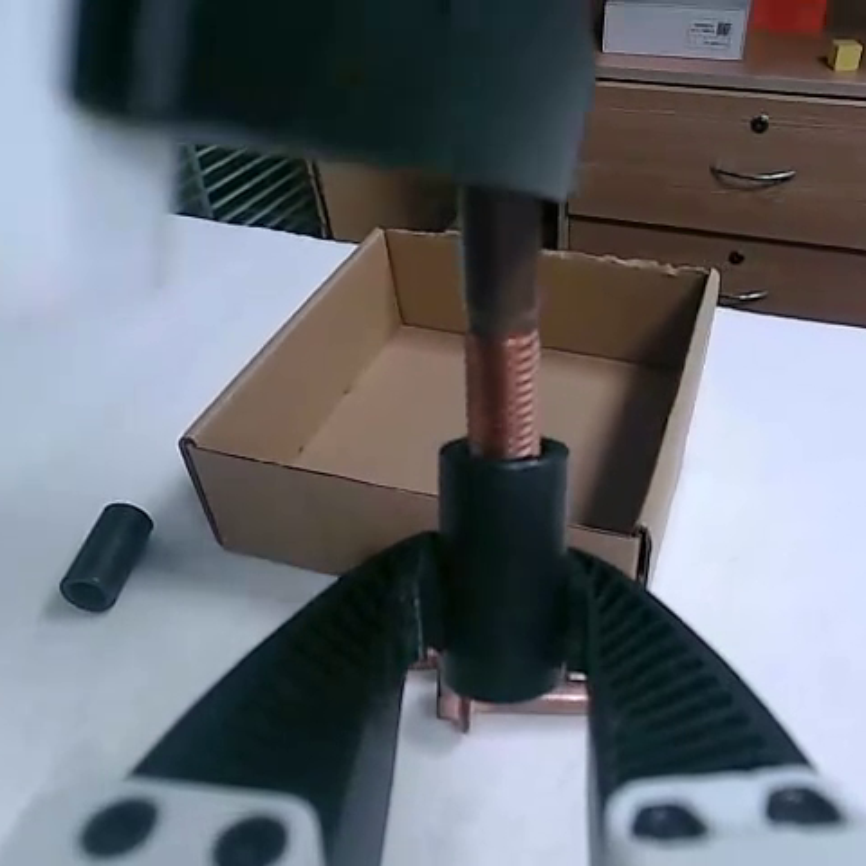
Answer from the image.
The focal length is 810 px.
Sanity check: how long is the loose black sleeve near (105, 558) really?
3.8 cm

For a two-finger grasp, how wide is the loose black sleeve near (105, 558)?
1.8 cm

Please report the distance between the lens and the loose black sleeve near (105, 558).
27.4 cm

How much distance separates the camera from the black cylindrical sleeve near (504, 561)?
11.5 cm

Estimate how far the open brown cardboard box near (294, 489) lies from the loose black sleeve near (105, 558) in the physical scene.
7.2 cm

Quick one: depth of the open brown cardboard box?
26.1 cm

